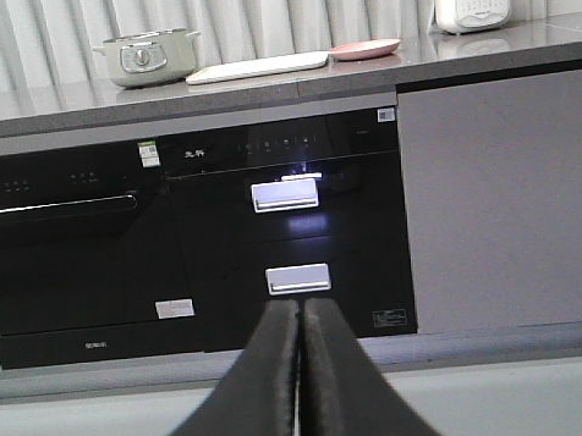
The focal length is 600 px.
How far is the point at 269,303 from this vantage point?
1642 millimetres

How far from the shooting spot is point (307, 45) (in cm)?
199.2

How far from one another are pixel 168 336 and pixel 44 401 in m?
0.434

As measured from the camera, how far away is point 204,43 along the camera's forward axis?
2005mm

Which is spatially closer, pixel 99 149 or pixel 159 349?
pixel 99 149

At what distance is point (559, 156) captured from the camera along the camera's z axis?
141.9 cm

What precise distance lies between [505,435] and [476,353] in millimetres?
291

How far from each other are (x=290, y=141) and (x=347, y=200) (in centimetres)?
21.0

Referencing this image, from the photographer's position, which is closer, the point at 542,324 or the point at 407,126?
the point at 407,126

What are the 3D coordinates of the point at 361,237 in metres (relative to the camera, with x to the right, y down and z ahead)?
(0.180, 0.050, 1.545)

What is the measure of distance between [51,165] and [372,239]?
82.9 cm

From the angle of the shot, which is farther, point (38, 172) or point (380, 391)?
point (38, 172)

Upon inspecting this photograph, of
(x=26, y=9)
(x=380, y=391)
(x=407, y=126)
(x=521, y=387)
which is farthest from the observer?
(x=26, y=9)

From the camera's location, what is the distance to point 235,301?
5.400 ft

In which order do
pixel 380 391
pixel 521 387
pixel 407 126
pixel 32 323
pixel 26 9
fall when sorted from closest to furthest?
1. pixel 380 391
2. pixel 407 126
3. pixel 521 387
4. pixel 32 323
5. pixel 26 9

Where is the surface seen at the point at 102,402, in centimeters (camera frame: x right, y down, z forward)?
(-53.3, 52.1, 175.4)

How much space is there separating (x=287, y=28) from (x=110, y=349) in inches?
44.53

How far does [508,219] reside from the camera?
149.1 cm

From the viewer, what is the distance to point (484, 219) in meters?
1.496

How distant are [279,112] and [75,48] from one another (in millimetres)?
1003

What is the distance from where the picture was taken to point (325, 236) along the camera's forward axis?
155.2cm

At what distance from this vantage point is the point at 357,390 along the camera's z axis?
0.084 metres

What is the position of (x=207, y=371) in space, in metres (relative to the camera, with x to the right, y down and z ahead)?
(-0.237, 0.437, 1.745)
